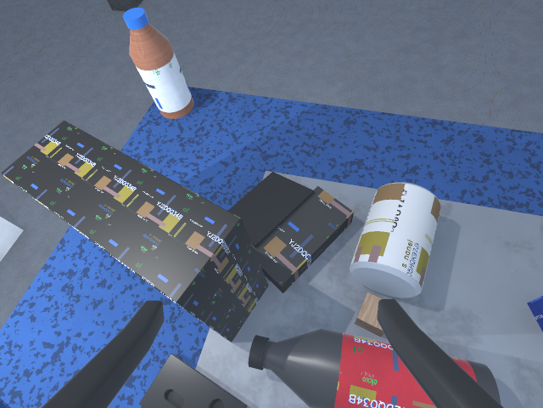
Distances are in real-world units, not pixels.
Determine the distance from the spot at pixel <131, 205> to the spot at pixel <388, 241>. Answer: 10 inches
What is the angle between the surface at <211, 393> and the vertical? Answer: 90°
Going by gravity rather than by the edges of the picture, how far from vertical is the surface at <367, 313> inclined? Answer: 90°
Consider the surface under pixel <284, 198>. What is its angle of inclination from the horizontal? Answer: 21°
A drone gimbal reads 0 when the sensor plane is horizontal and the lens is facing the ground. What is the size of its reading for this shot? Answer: 32°
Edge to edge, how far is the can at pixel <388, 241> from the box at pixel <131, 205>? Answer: 4 inches
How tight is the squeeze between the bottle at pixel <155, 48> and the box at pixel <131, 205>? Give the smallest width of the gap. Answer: 7 inches
